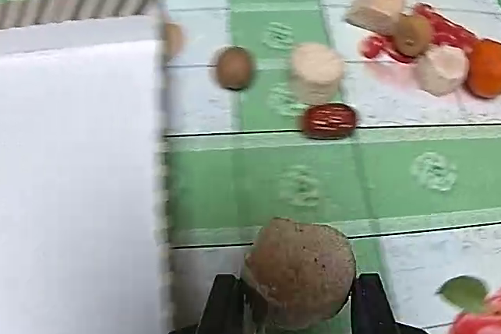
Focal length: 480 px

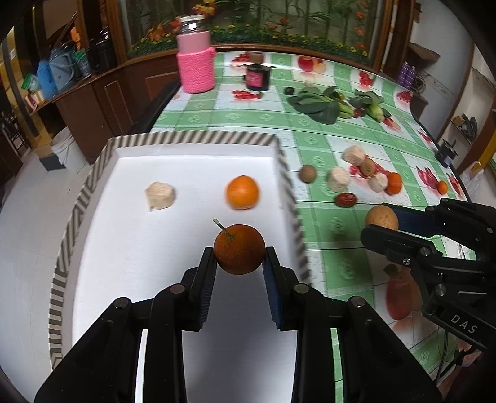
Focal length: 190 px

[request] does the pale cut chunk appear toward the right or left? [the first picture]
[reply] right
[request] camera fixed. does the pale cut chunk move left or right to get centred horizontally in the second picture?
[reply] right
